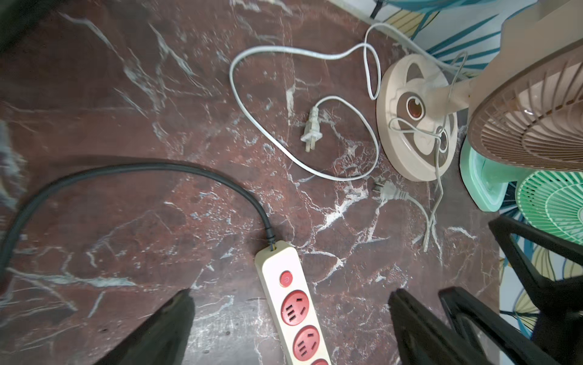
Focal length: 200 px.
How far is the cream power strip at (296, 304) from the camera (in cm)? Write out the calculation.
Physical span ≈ 4.9 cm
Endpoints: (271, 313), (311, 300)
Span in pixels = √((311 - 271)² + (313 - 300)²) = 42 px
Depth = focal length × physical span / span in pixels = 200 × 4.9 / 42 = 23.3 cm
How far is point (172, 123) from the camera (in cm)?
21.2
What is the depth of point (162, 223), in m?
0.206
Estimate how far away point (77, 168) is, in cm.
17.8
